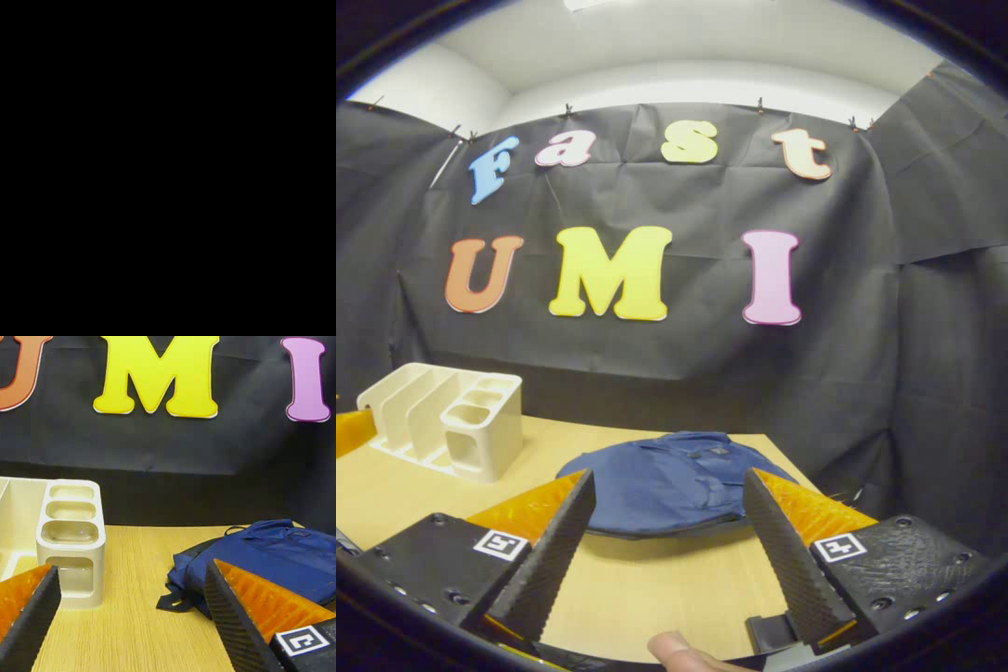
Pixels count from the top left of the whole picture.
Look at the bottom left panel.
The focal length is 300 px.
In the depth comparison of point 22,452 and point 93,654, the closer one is point 93,654.
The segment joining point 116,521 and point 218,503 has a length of two hundred ninety-eight millimetres.
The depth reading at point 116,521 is eight hundred twenty-seven millimetres.
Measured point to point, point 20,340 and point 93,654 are eight hundred sixty-six millimetres apart.
